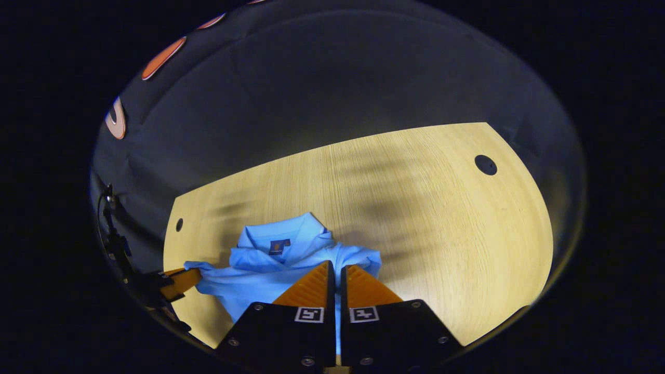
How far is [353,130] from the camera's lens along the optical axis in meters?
0.332

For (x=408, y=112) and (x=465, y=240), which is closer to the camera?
(x=465, y=240)

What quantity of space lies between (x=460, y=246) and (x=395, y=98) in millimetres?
320

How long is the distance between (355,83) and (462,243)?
35.1 cm

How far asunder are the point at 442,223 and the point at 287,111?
35.4 centimetres

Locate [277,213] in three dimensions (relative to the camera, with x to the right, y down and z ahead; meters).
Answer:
(-0.127, 0.059, 0.360)

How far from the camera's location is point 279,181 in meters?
0.401

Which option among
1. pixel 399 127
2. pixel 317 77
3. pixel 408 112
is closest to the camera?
pixel 317 77

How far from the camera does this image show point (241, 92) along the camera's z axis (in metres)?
0.169

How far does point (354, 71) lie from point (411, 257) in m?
0.337

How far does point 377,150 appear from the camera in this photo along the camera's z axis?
0.373 metres

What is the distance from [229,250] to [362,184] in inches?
14.63

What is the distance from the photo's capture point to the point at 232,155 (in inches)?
13.03

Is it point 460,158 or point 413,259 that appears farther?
point 460,158

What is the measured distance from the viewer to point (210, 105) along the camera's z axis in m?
0.168

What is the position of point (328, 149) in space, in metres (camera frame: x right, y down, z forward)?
(-0.012, -0.116, 0.400)

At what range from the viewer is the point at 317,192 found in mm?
366

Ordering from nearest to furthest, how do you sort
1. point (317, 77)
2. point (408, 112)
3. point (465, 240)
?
point (317, 77), point (465, 240), point (408, 112)

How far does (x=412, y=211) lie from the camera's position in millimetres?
286

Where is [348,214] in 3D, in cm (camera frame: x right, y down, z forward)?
(2.9, 5.1, 31.9)

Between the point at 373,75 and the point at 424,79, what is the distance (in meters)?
0.090

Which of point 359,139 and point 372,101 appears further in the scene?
point 359,139

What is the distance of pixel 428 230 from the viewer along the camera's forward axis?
256 millimetres
